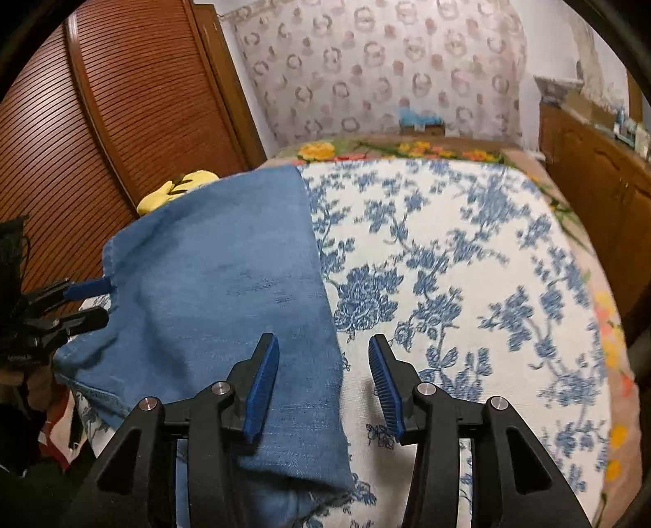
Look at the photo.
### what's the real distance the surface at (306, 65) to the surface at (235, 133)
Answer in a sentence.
It's about 3.4 ft.

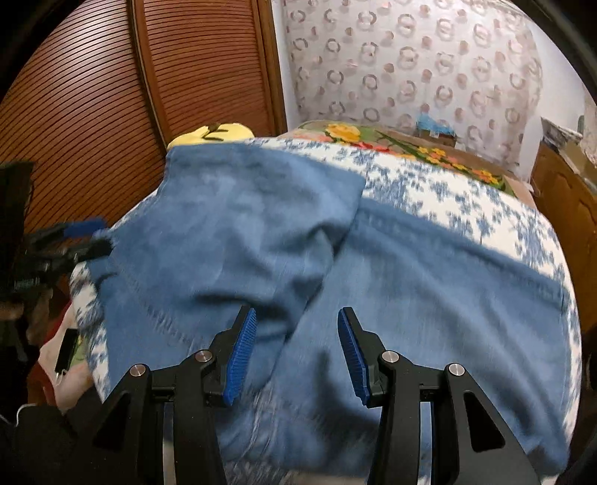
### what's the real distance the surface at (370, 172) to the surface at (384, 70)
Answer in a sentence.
It's about 6.0 ft.

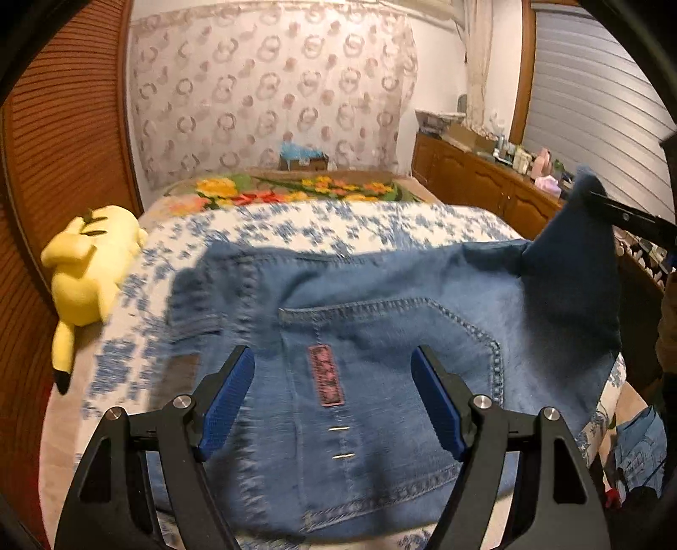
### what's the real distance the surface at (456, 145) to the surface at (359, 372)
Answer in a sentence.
It's about 6.6 ft.

